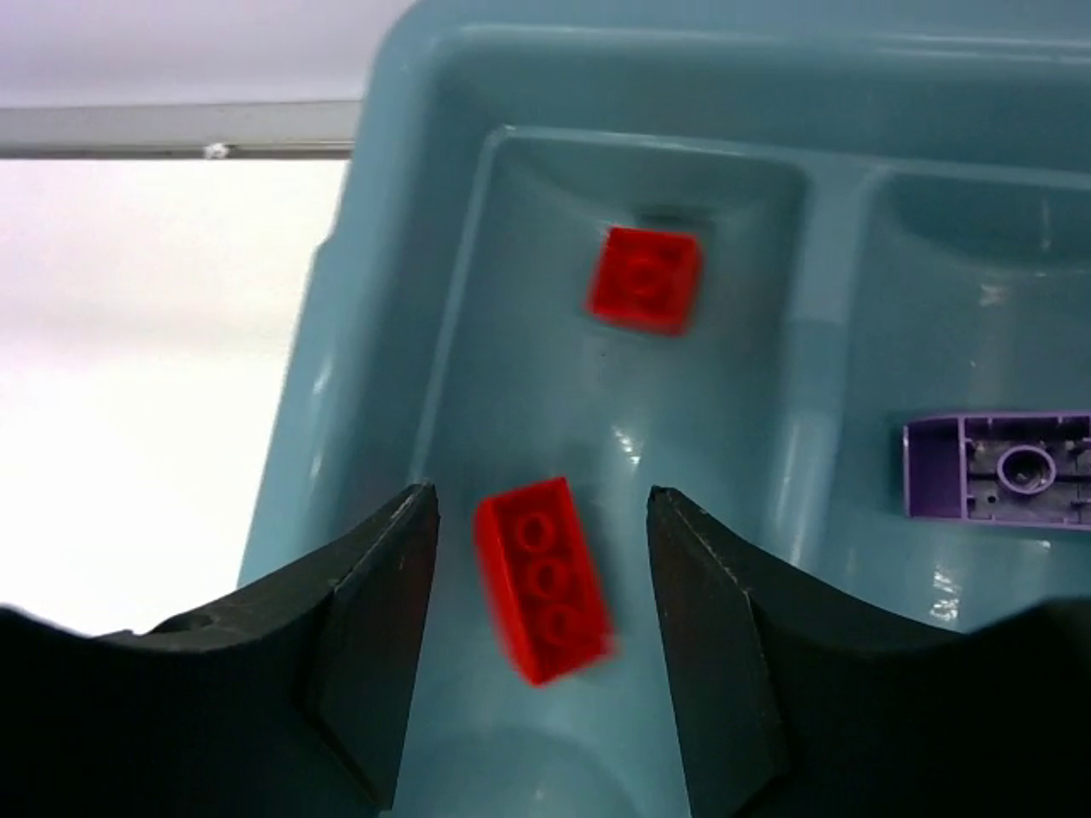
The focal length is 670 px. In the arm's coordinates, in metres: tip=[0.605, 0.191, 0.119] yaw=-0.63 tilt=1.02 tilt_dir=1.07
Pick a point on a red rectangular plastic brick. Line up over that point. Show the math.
Red rectangular plastic brick: pixel (532, 549)
Going straight down, the gripper lands at: (598, 503)
Error right in the image ≈ -0.019 m
Error up in the image ≈ -0.015 m
Image right, in the arm's axes = (cos(yaw), sin(yaw)) = (cos(-0.63), sin(-0.63)) = (0.808, -0.589)
Image up, in the arm's axes = (-sin(yaw), cos(yaw)) = (0.589, 0.808)
Move = error right · image right + error up · image up = -0.019 · (0.808, -0.589) + (-0.015) · (0.589, 0.808) = (-0.024, -0.001) m
Target = tip + move = (0.605, 0.191) + (-0.024, -0.001) = (0.581, 0.190) m
Distance to move = √((-0.024)² + (-0.001)²) = 0.024 m
Already lined up (within 0.02 m)? 0.024 ≥ 0.02, so no
